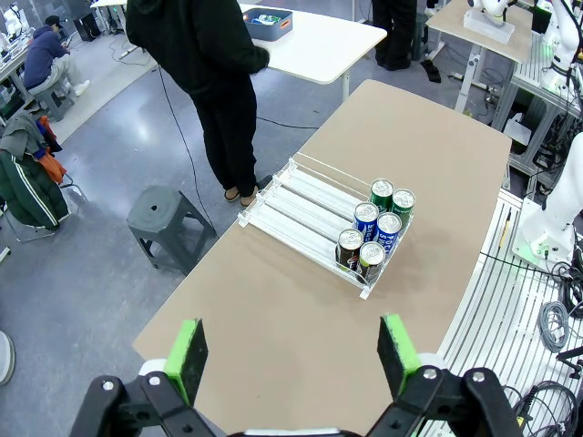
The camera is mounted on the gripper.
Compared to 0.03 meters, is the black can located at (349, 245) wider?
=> yep
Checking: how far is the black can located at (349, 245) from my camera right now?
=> 65.6 centimeters
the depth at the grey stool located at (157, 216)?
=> 148.6 centimeters
